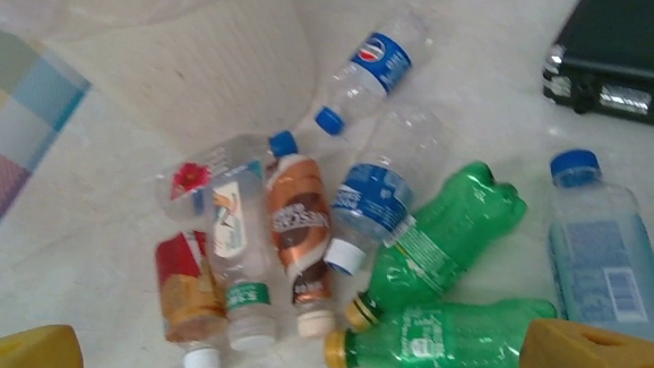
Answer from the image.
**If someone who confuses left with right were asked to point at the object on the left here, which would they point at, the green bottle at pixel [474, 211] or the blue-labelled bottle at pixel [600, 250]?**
The blue-labelled bottle

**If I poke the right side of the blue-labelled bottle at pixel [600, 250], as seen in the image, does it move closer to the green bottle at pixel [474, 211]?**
Yes

